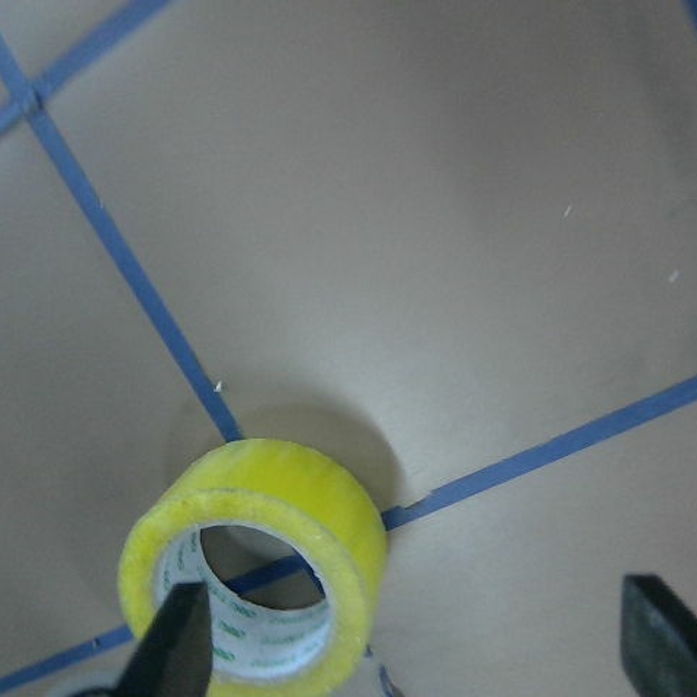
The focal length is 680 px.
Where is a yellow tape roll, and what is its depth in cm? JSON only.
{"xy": [276, 487], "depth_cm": 27.4}
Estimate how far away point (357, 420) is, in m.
0.303
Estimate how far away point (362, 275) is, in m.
0.282
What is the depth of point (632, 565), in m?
0.303
